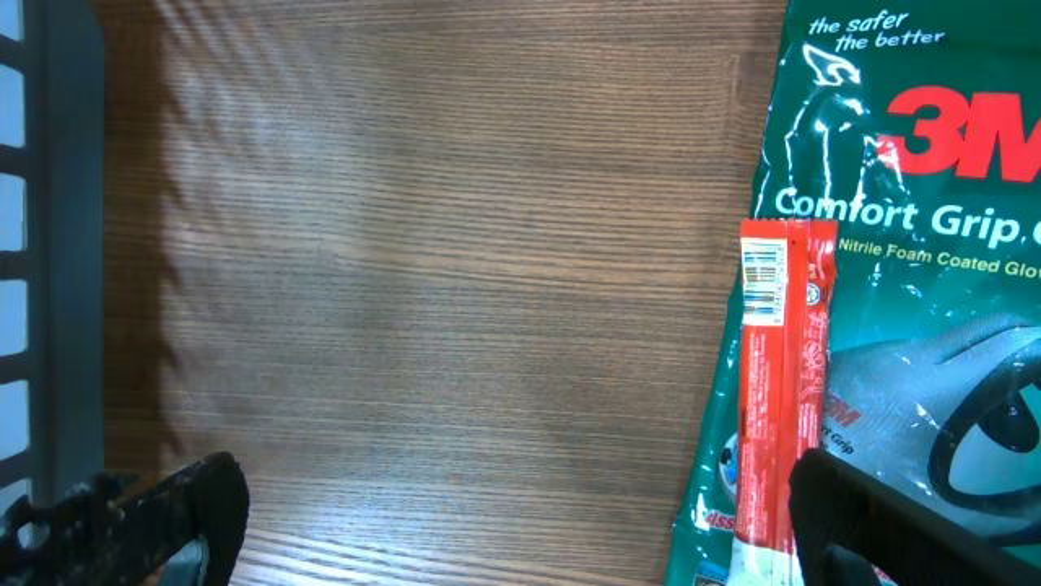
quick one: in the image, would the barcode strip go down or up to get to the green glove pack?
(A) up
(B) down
A
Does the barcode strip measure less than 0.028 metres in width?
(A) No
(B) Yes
B
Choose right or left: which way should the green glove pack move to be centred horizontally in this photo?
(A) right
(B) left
B
